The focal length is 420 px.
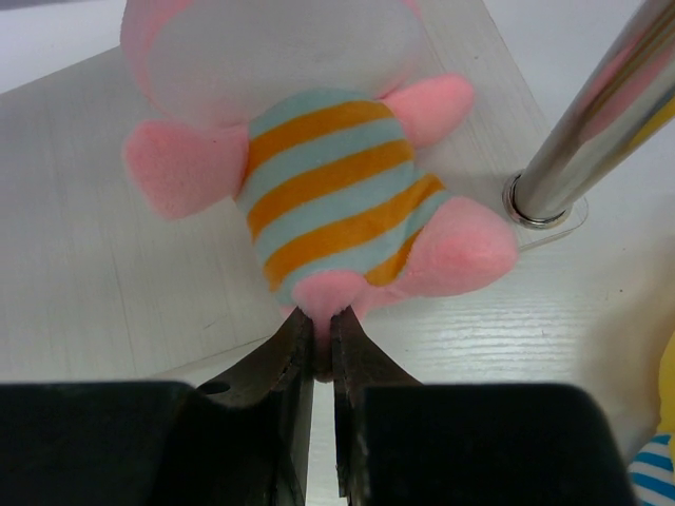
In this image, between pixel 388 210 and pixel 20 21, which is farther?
pixel 20 21

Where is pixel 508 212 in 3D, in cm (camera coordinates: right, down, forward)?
(8.0, -2.0, 19.5)

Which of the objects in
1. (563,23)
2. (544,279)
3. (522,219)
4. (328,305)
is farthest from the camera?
(563,23)

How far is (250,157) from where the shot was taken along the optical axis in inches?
5.57

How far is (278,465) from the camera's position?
66mm

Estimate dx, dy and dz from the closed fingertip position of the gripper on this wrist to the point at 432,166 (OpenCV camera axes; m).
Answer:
(0.051, -0.063, 0.056)

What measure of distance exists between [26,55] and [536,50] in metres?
0.40

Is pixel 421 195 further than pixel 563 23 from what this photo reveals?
No

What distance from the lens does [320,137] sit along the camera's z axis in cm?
13.8

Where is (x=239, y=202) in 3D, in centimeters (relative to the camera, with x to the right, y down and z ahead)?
(-3.5, -1.9, 14.9)

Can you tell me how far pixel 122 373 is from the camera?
204 millimetres

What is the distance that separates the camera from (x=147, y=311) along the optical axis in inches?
8.22

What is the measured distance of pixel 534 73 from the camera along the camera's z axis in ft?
0.92

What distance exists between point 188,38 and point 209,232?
3.90 inches

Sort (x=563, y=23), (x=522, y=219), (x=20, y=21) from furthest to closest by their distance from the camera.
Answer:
(x=20, y=21), (x=563, y=23), (x=522, y=219)

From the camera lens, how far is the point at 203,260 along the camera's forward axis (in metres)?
0.21

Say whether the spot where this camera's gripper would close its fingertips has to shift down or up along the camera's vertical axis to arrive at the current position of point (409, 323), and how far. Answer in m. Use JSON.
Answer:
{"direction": "down", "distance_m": 0.021}

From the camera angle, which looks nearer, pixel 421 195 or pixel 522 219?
pixel 421 195

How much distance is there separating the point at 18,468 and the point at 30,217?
25.3cm

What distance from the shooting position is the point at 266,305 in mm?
201

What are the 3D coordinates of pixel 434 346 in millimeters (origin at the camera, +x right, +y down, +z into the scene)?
(56, 54, 248)

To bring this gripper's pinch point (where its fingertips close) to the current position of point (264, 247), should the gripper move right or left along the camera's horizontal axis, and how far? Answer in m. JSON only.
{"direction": "left", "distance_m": 0.020}

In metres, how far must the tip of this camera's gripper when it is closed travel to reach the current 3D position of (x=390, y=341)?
0.11

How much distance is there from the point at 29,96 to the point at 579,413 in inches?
12.60

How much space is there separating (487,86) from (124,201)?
200mm

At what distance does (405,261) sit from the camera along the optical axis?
13.9 cm

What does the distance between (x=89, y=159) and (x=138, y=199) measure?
4.3cm
